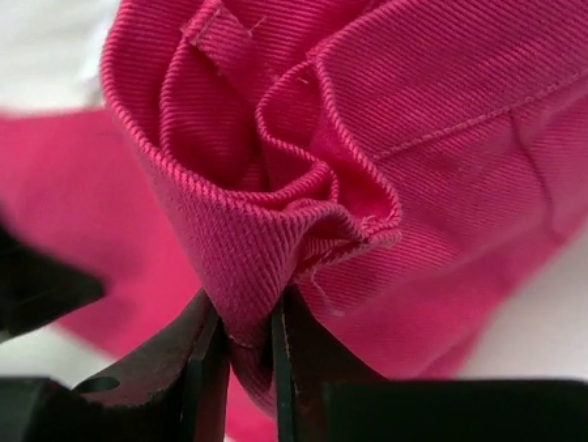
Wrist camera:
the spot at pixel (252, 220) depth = 3.6 in.
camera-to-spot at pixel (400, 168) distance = 6.0 in.
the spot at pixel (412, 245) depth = 6.6 in.
